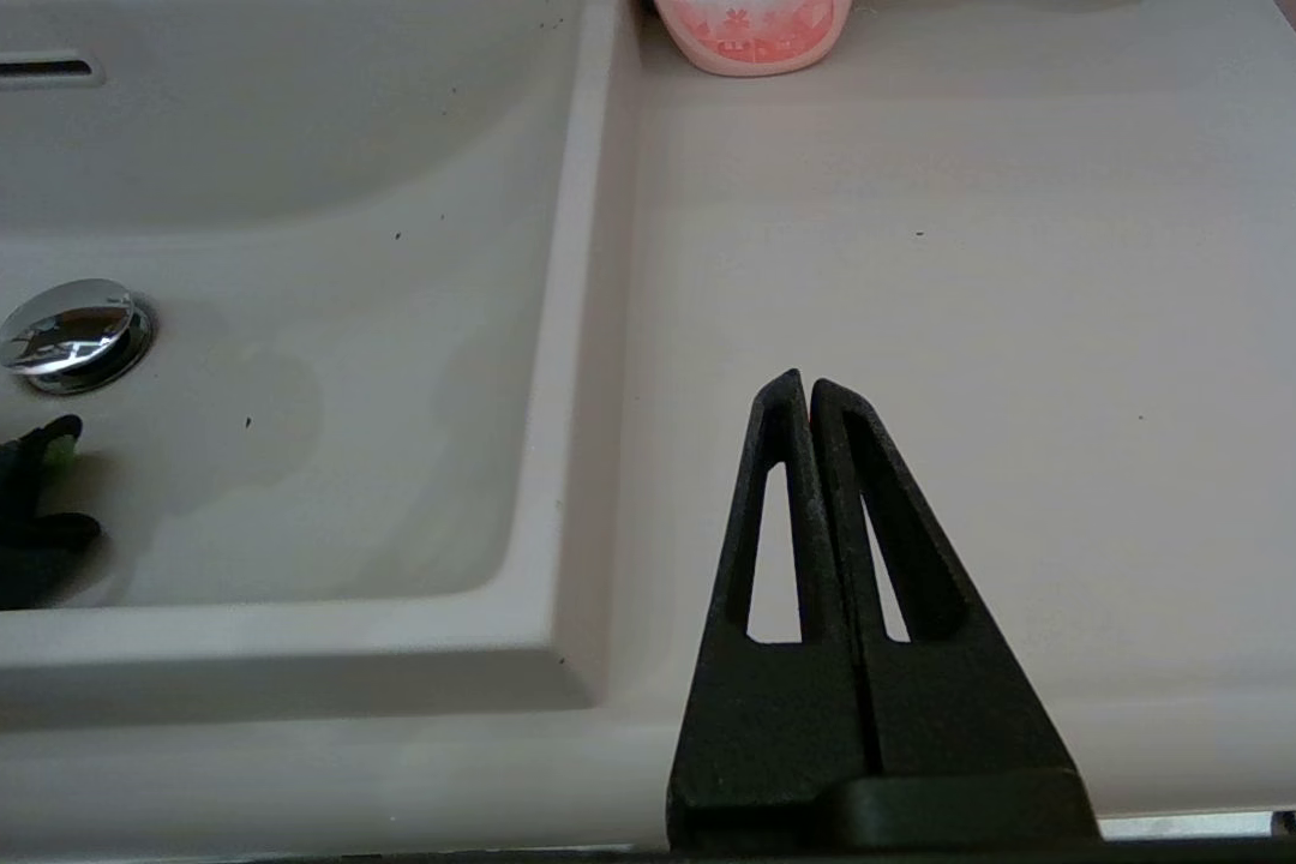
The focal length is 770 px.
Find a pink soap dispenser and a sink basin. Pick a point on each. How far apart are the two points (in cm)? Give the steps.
Pink soap dispenser: pixel (747, 37), depth ≈ 39.1 cm
Sink basin: pixel (330, 166), depth ≈ 41.8 cm
Gap in the image plane ≈ 23.6 cm
Depth gap = 41.8 − 39.1 = 2.7 cm
Total distance = √(gap in the image plane² + depth gap²) = √(23.6² + 2.7²) = 23.8 cm
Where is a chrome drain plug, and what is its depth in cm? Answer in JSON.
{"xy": [75, 337], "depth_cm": 39.4}
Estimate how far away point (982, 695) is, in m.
0.074
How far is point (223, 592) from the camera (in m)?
0.323
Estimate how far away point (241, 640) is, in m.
0.218
